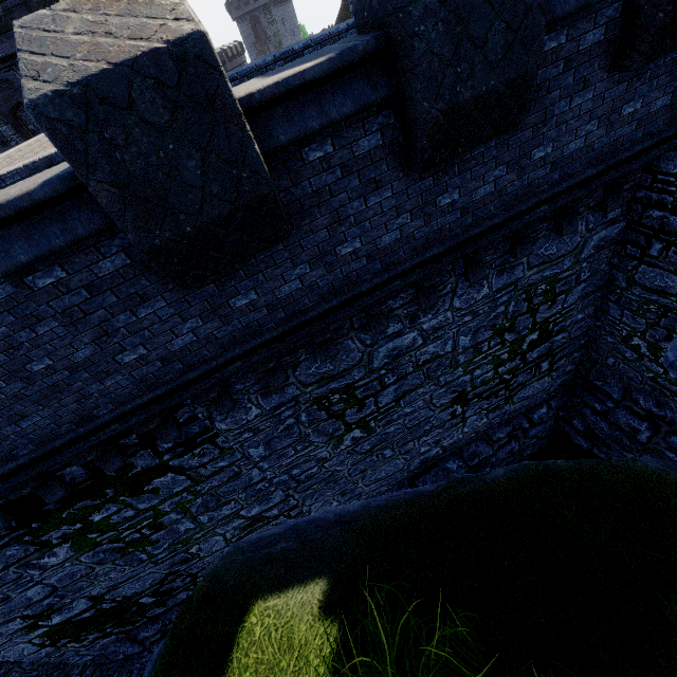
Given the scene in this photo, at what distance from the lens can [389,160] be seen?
3945 millimetres

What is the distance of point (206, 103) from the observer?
2627 millimetres

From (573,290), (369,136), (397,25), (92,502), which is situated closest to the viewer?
(397,25)

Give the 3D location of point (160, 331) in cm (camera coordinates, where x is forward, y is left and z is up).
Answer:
(414, 218, 8)

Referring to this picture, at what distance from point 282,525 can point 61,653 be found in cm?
1028

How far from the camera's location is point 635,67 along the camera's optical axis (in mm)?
4105

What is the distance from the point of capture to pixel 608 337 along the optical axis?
883 cm

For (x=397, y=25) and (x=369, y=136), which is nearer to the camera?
(x=397, y=25)

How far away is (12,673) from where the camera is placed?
866 centimetres

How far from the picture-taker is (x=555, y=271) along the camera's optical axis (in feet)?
23.4

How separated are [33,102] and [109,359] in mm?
2690

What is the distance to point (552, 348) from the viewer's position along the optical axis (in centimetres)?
903

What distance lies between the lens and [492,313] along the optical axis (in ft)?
23.6

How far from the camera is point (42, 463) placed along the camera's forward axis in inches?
188

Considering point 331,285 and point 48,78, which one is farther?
point 331,285

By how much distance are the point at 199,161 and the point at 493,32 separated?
9.48 feet

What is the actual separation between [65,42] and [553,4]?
4.64 metres

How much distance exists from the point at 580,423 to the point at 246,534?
10552 mm

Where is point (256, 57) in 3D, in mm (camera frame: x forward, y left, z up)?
(74750, 18104, 62019)

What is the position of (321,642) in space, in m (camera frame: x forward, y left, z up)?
(2.45, 0.13, -2.20)

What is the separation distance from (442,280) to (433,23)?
377cm

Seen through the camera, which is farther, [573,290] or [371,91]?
[573,290]

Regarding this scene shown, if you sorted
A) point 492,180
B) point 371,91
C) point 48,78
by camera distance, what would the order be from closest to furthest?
1. point 48,78
2. point 371,91
3. point 492,180
